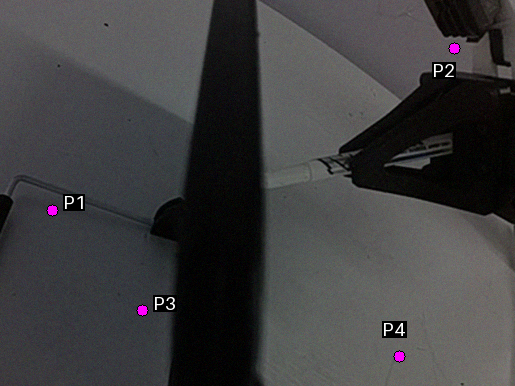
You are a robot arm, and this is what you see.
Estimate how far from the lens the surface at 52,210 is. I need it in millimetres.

264

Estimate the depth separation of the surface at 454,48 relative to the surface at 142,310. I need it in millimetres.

346

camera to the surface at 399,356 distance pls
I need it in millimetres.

321

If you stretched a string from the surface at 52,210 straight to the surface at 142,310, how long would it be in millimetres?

88

